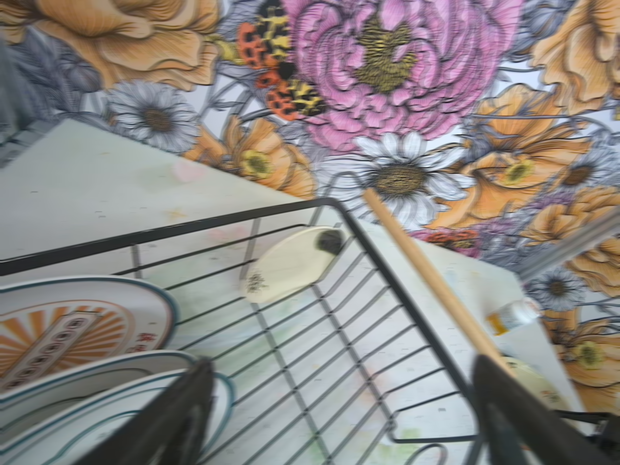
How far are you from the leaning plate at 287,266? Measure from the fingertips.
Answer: It measures 28.2 cm.
